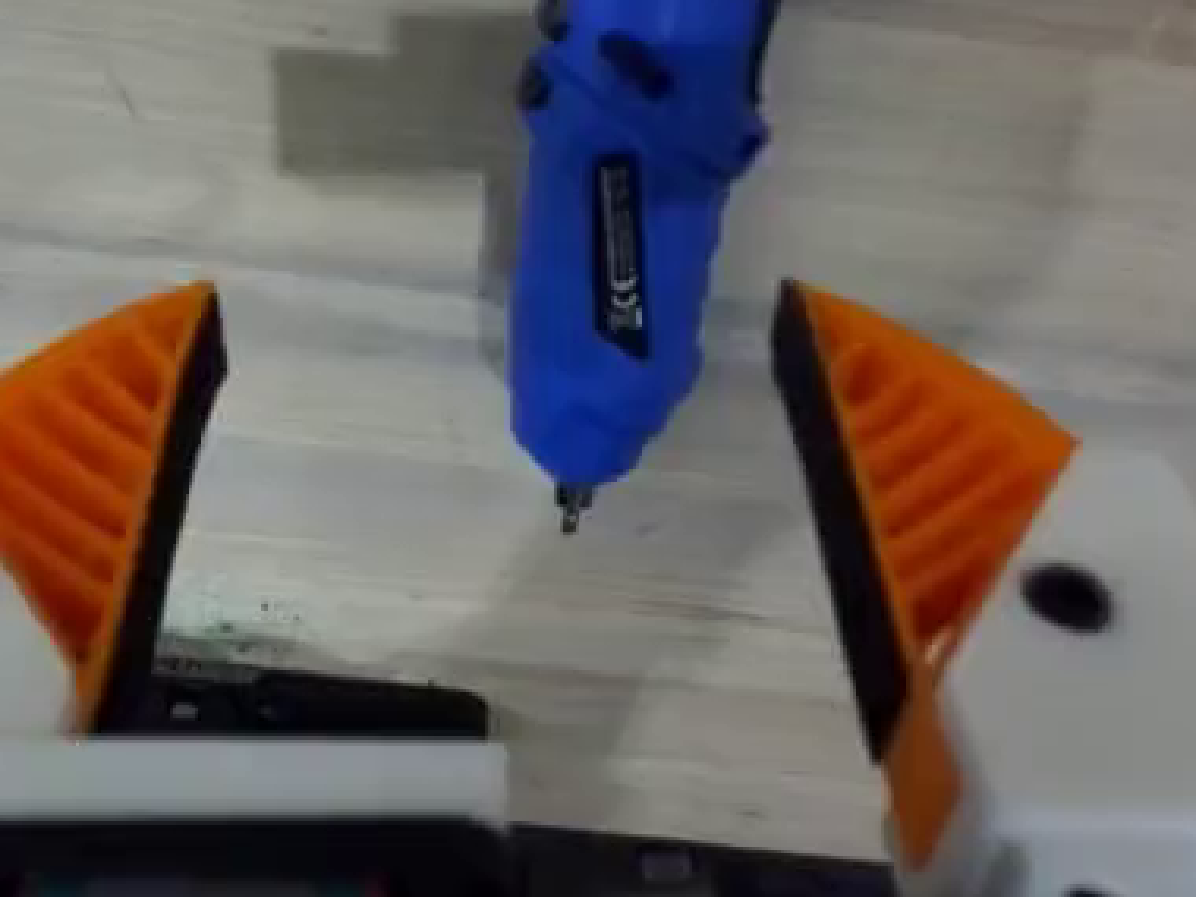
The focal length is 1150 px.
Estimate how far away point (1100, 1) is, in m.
0.272
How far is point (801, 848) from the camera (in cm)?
41.5
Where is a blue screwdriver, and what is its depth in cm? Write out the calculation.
Pixel: (643, 114)
Edge pixels: (528, 132), (756, 154)
Size in the image = √((756 - 528)² + (154 - 132)²) = 229 px
Real size ≈ 5.1 cm
Depth = focal length × real size / size in the image = 1150 × 5.1 / 229 = 25.6 cm
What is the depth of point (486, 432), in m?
0.332
